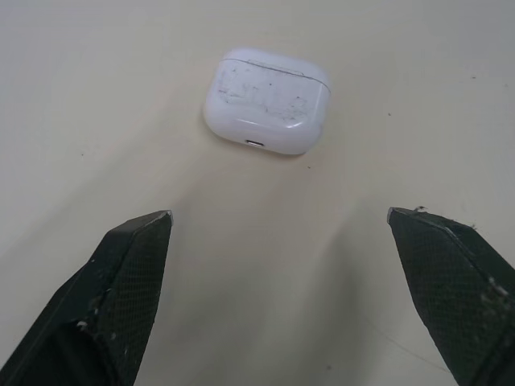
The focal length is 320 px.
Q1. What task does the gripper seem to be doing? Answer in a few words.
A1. Reaching to pick up an earbud case

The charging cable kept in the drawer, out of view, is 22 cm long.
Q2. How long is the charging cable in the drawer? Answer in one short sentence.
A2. The charging cable is 22 cm long.

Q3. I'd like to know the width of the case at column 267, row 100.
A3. 4.8 cm, roughly.

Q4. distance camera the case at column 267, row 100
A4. Around 12.7 cm.

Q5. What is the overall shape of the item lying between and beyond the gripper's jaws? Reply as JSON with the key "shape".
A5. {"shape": "rounded rectangle"}

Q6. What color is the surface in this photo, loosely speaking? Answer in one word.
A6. White

